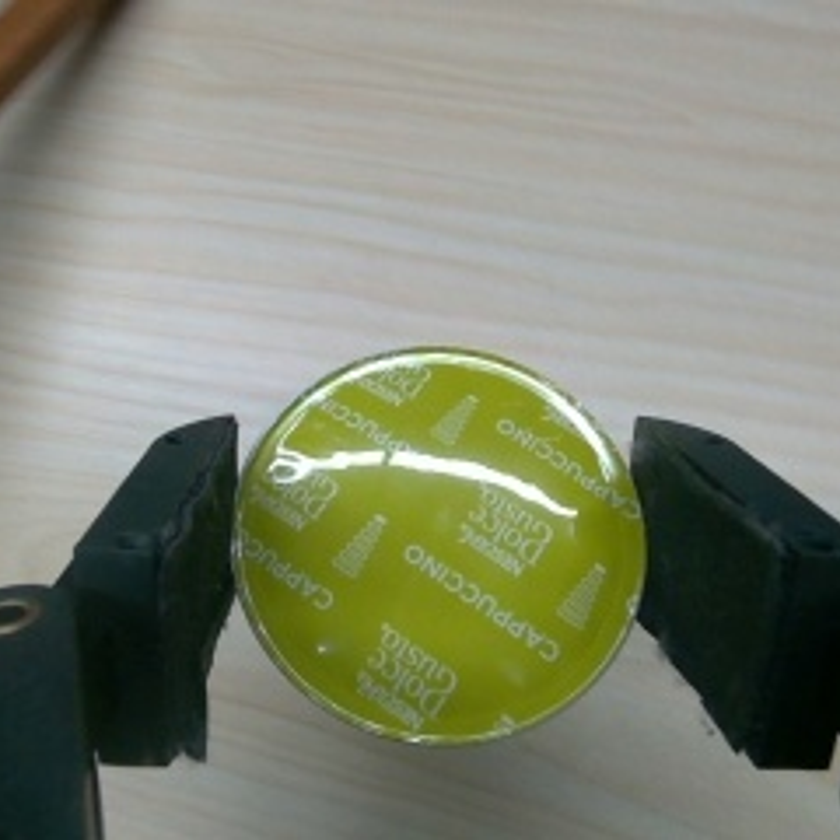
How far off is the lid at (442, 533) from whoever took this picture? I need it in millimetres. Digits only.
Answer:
86
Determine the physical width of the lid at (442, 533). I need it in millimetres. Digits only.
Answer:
47
